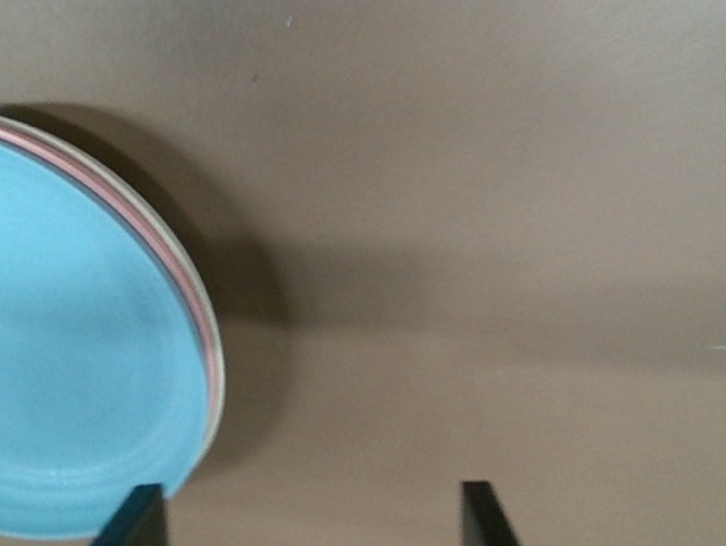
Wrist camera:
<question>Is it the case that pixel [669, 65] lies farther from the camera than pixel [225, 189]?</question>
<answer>no</answer>
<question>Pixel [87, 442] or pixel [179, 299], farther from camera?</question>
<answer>pixel [87, 442]</answer>
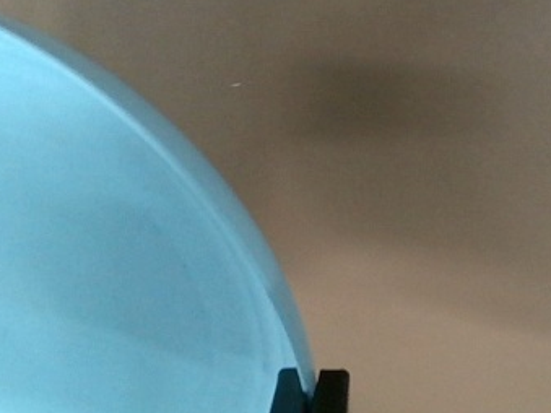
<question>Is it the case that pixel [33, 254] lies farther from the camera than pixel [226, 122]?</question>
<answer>no</answer>
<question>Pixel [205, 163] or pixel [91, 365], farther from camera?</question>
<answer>pixel [91, 365]</answer>
